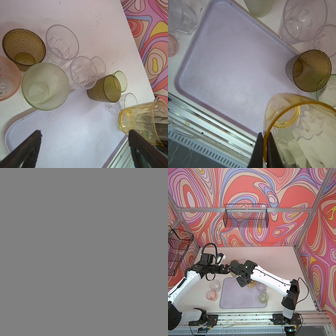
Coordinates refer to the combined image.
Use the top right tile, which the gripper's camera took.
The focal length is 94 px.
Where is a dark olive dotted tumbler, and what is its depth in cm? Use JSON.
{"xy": [309, 71], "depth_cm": 24.7}
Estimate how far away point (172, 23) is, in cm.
18.2
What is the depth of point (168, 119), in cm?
28.9
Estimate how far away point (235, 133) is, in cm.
31.2
